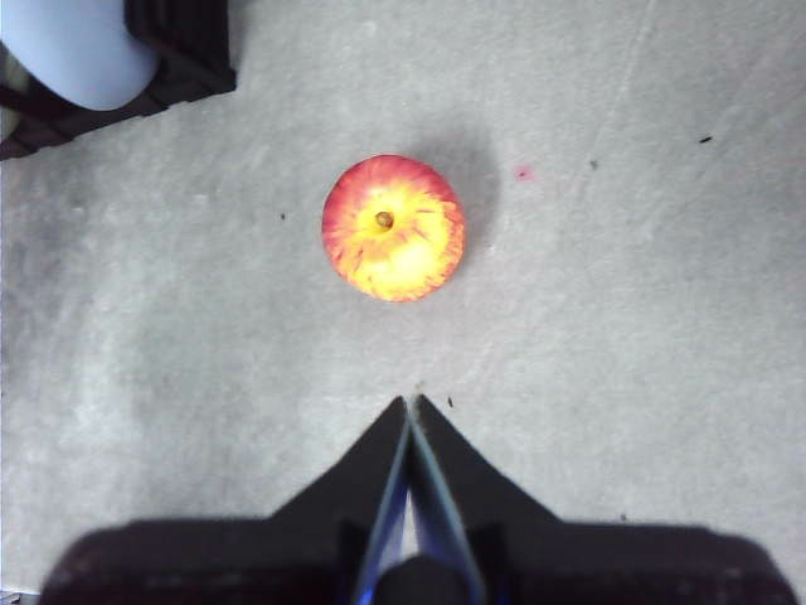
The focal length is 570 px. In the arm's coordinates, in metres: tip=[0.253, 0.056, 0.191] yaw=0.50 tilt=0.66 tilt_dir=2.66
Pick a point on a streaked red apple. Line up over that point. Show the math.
Streaked red apple: pixel (392, 227)
Going straight down, the gripper lands at: (546, 404)
Offset right in the picture ≈ -0.061 m
Offset up in the picture ≈ 0.084 m
Picture right, in the arm's axes = (cos(yaw), sin(yaw)) = (cos(0.50), sin(0.50)) = (0.878, 0.479)
Picture up, in the arm's axes = (-sin(yaw), cos(yaw)) = (-0.479, 0.878)
Move = offset right × picture right + offset up × picture up = -0.061 × (0.878, 0.479) + 0.084 × (-0.479, 0.878) = (-0.094, 0.045) m
New position = tip + move = (0.253, 0.056) + (-0.094, 0.045) = (0.159, 0.101) m
Distance to move = √((-0.094)² + 0.045²) = 0.104 m
Lined up to begin with (within 0.02 m)? 0.104 ≥ 0.02, so no
